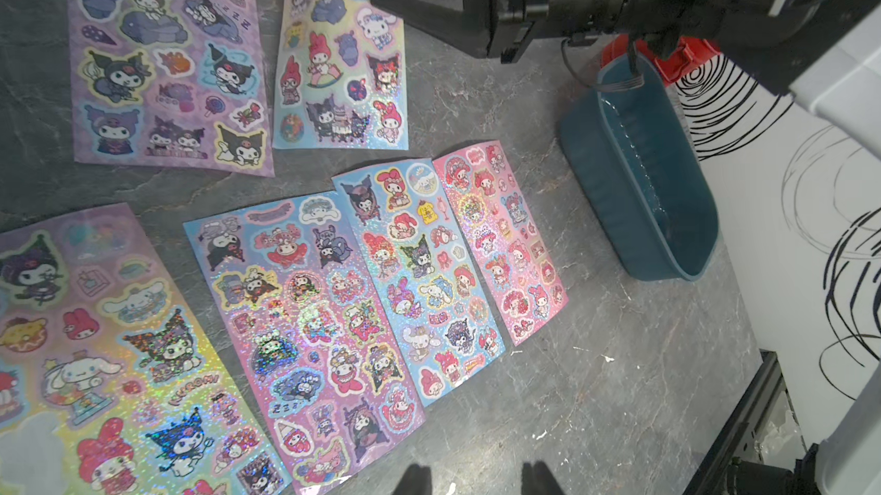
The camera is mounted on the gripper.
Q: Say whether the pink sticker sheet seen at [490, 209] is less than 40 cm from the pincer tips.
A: Yes.
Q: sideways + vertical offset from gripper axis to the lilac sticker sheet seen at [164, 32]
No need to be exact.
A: Left: 18 cm; up: 12 cm.
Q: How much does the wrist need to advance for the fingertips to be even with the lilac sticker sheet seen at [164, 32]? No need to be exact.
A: 18 cm.
